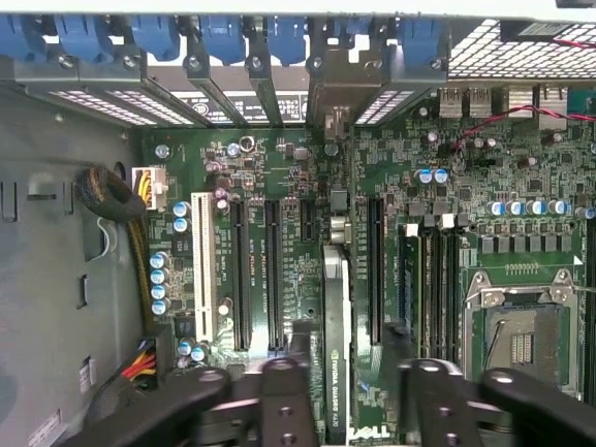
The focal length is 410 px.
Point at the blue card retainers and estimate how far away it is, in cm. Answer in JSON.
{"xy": [228, 38], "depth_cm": 12.2}
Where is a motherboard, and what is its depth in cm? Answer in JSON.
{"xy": [311, 223], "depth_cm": 24.5}
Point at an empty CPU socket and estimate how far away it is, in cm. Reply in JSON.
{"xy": [522, 338], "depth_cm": 25.9}
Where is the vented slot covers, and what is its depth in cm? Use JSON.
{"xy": [98, 104], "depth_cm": 16.7}
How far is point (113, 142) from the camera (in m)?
0.213
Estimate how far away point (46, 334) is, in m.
0.157
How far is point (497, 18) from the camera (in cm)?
9.9
